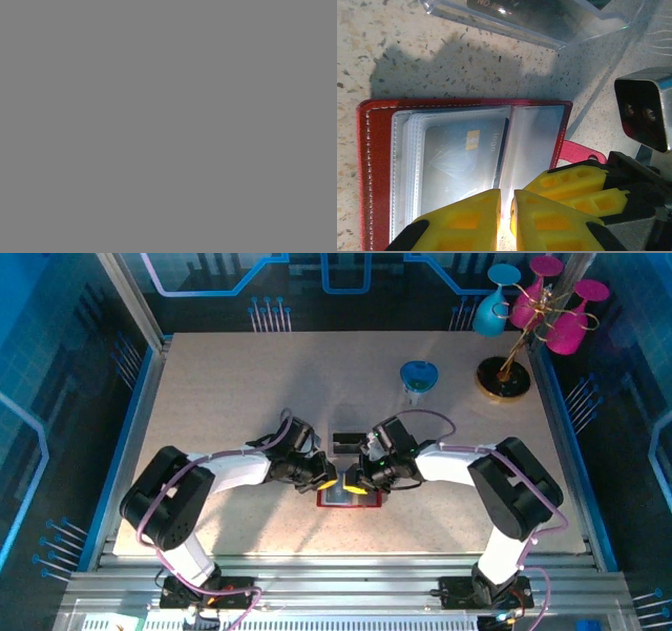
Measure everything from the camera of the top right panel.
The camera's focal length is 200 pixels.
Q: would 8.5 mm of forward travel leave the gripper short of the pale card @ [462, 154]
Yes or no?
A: Yes
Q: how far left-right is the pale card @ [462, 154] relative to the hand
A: 2.3 cm left
